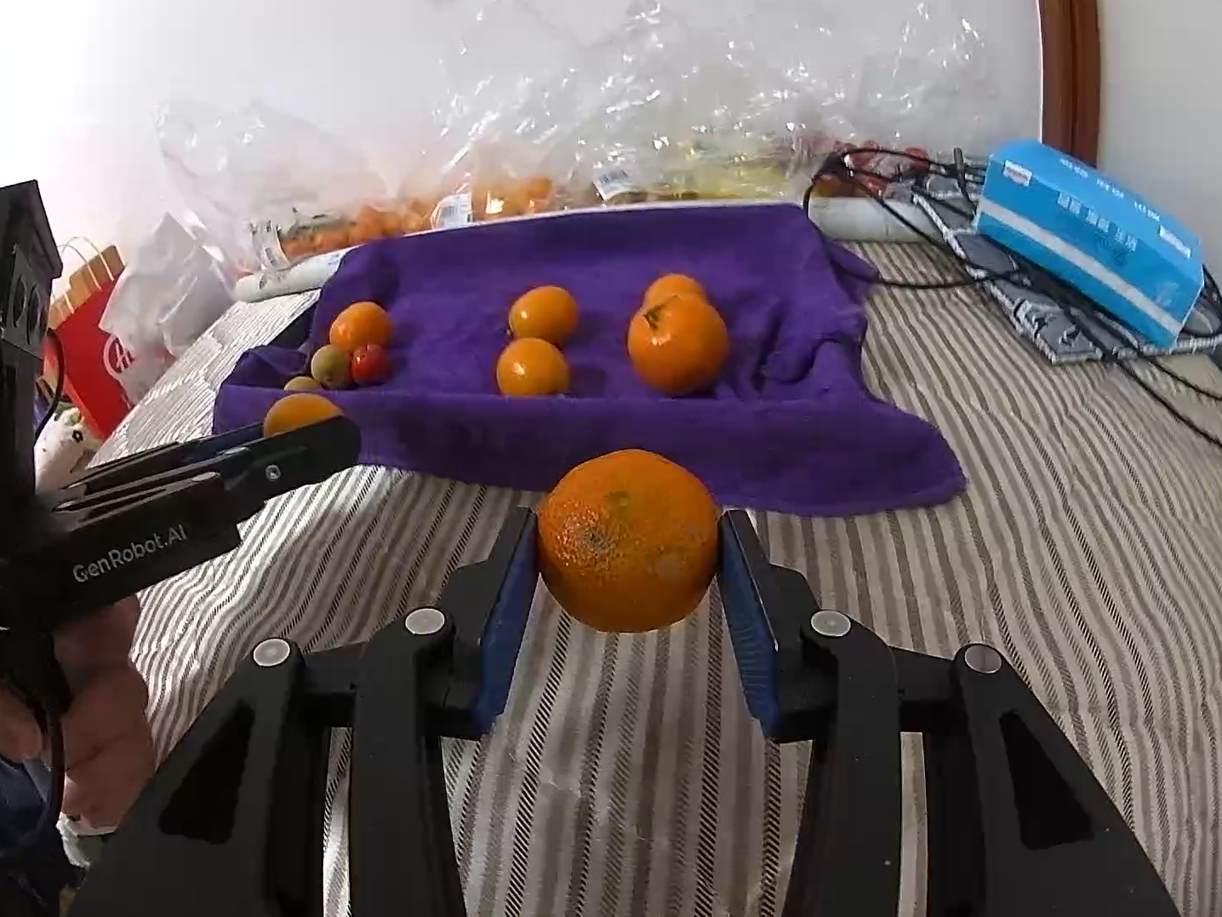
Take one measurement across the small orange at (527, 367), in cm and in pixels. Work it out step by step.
True size ≈ 3.2 cm
Edges: (496, 367), (568, 367)
Size in the image = 568 - 496 = 72 px
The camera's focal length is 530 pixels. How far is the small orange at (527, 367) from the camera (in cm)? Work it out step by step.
Distance from the camera = focal length · true size / size in the image = 530 · 3.2 / 72 = 23.6 cm
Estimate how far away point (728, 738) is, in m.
0.117
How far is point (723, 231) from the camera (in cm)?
32.6
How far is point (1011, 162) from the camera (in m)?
0.227
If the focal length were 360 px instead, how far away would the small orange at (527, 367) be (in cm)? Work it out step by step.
Distance from the camera = focal length · true size / size in the image = 360 · 3.2 / 72 = 16.0 cm
